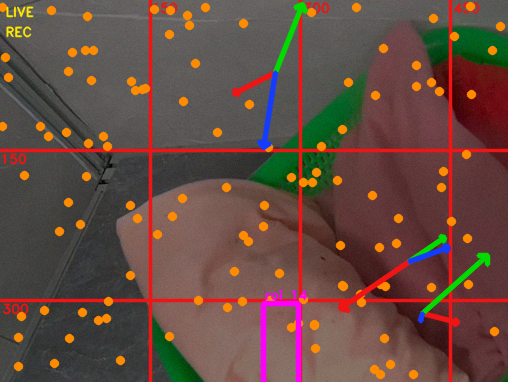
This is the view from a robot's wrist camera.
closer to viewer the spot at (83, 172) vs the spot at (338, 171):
the spot at (338, 171)
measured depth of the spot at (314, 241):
35.5 centimeters
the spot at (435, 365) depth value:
26.5 centimeters
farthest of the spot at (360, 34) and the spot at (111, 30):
the spot at (111, 30)
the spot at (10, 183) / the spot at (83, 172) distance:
12.0 centimeters
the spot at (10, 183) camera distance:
64.9 centimeters
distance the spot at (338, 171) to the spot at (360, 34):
13.7 centimeters
